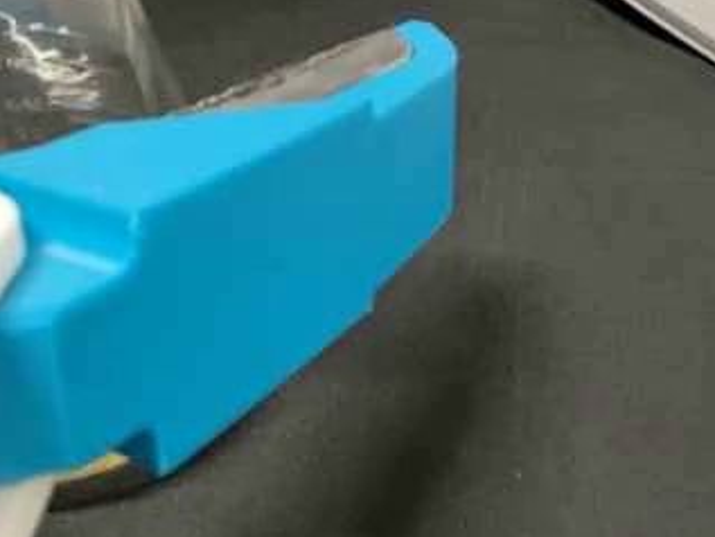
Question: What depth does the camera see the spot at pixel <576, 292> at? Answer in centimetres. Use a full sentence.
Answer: The spot at pixel <576, 292> appears at a camera distance of 21.9 cm.

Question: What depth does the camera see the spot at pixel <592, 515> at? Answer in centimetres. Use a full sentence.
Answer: The spot at pixel <592, 515> appears at a camera distance of 18.2 cm.

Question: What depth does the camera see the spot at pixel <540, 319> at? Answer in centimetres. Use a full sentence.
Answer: The spot at pixel <540, 319> appears at a camera distance of 21.3 cm.

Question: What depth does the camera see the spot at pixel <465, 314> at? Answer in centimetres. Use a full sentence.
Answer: The spot at pixel <465, 314> appears at a camera distance of 21.3 cm.

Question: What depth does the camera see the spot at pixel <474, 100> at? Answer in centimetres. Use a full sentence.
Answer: The spot at pixel <474, 100> appears at a camera distance of 26.2 cm.

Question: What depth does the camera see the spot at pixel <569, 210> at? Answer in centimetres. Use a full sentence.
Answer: The spot at pixel <569, 210> appears at a camera distance of 23.7 cm.

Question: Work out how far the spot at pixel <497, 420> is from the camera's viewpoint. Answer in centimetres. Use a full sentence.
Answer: The spot at pixel <497, 420> sits 19.5 cm from the camera.

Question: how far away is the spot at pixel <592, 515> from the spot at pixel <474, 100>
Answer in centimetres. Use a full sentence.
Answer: distance from the spot at pixel <474, 100> to the spot at pixel <592, 515> is roughly 12.2 cm

